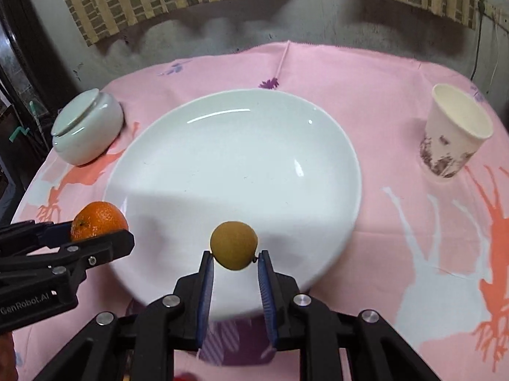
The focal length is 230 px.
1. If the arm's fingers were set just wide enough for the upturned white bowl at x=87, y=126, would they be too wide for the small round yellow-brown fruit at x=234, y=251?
yes
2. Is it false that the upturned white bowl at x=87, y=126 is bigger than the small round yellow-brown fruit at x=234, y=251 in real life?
no
